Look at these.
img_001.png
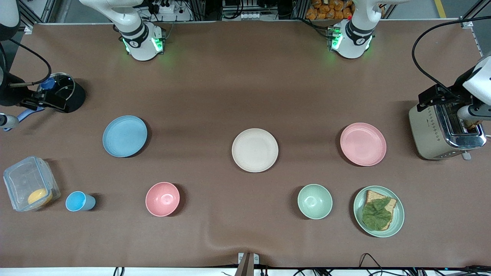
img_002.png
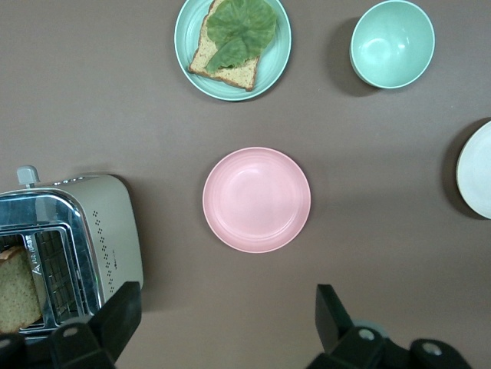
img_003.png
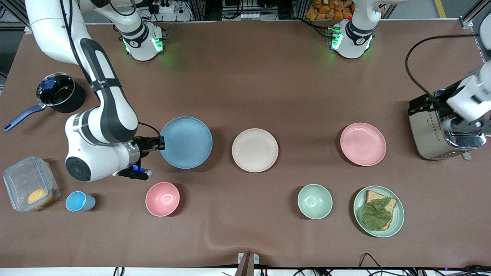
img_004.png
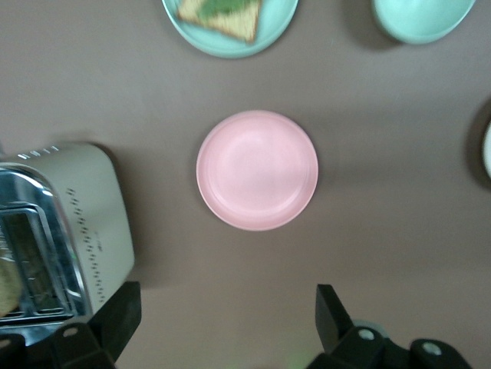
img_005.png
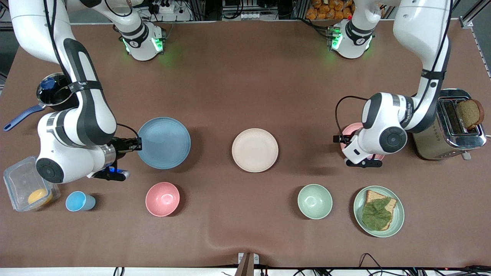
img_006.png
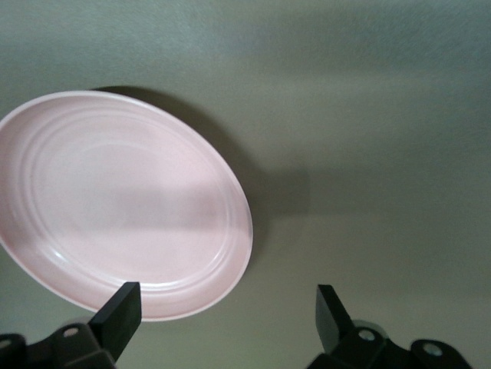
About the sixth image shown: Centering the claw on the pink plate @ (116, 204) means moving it 3.6 inches to the left and 1.7 inches up.
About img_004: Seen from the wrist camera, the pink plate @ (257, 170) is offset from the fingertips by 1.0 inches to the right.
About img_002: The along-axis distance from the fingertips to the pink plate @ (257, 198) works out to 15.9 inches.
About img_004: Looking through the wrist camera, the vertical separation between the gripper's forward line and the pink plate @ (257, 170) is 2.4 inches up.
